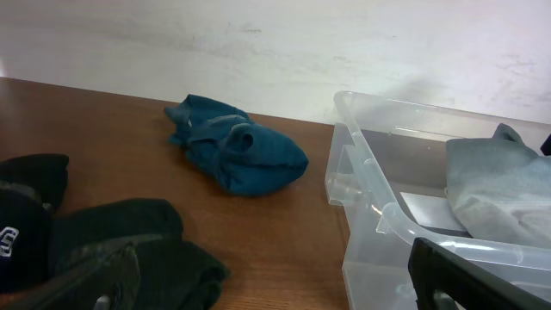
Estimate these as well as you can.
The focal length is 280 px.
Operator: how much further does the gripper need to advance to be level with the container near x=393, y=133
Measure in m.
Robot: 0.319
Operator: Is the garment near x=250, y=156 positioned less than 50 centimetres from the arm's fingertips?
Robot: yes
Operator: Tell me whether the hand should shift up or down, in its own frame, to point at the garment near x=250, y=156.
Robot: down
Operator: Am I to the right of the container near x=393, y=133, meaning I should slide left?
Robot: no
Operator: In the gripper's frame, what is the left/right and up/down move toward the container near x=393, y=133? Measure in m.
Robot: 0.173 to the right and 0.082 down
